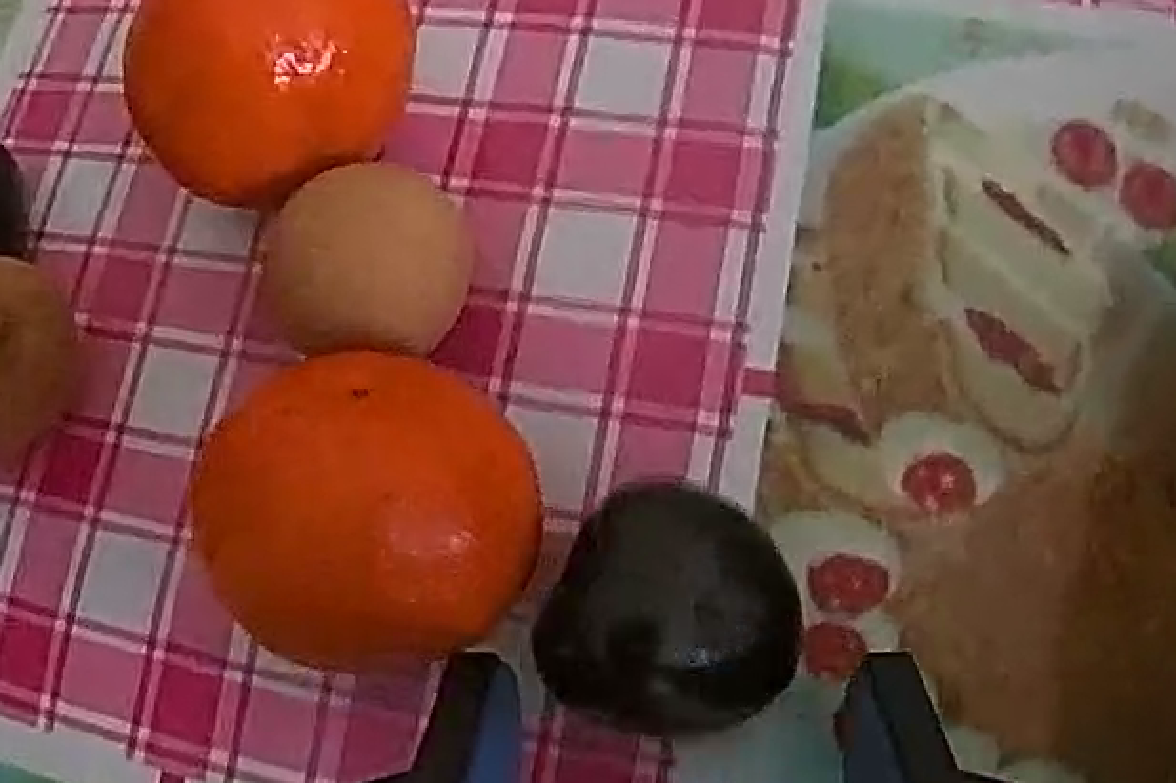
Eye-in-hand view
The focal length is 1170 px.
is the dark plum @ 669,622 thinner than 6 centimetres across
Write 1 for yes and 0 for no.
1
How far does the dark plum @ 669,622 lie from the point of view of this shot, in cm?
11.4 centimetres
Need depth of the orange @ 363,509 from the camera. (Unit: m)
0.110 metres
